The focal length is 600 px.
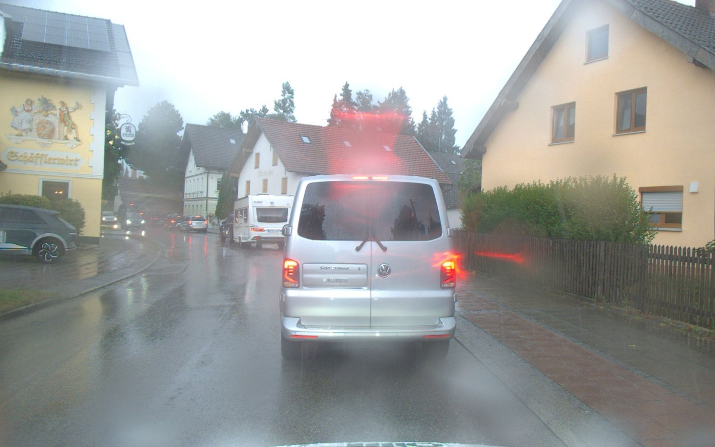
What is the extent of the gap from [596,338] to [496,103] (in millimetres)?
14881

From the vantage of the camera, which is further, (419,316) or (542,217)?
(542,217)

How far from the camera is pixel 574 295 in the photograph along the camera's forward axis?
11339 mm

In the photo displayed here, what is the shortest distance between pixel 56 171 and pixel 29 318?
17346mm

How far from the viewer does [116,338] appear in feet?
25.4

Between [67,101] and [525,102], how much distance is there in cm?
1860

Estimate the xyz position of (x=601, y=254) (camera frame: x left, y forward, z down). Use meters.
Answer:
(-4.22, 10.64, 0.58)

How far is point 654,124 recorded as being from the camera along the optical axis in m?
16.3

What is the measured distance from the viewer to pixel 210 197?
69.6 metres

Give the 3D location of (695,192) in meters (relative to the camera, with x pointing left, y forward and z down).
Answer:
(-8.39, 15.19, -0.67)

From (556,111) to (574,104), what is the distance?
2.73 ft

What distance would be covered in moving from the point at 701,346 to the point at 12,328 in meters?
9.78

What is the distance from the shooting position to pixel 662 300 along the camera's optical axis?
352 inches

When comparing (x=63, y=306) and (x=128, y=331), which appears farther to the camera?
(x=63, y=306)

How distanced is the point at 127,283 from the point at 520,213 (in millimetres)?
9823

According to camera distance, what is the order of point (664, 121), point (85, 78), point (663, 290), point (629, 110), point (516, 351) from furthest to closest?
point (85, 78)
point (629, 110)
point (664, 121)
point (663, 290)
point (516, 351)

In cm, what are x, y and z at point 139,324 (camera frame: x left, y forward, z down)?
(335, 903, 150)

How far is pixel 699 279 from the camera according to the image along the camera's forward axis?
811 cm

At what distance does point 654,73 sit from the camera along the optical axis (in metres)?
16.4

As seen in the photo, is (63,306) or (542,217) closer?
(63,306)

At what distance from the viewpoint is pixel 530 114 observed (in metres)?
20.7

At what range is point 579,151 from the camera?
61.3 feet

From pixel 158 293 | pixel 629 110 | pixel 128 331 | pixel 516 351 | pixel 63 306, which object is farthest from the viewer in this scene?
pixel 629 110
